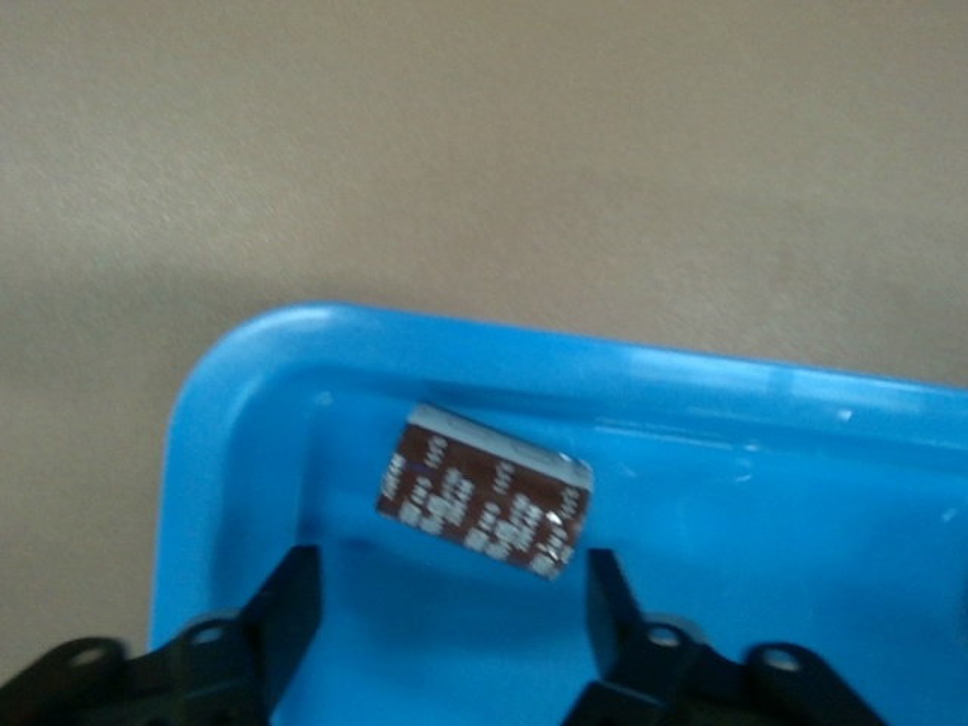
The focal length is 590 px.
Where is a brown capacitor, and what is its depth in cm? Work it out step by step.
Position in the image: (484, 492)
Edge pixels: (392, 455), (580, 527)
Span in pixels = √((580 - 392)² + (527 - 455)²) = 201 px
Physical span ≈ 4.5 cm
Depth = focal length · physical span / span in pixels = 590 · 4.5 / 201 = 13.2 cm
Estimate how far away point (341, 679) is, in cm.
16.1
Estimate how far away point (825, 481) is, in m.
0.154
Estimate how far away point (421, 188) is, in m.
0.153
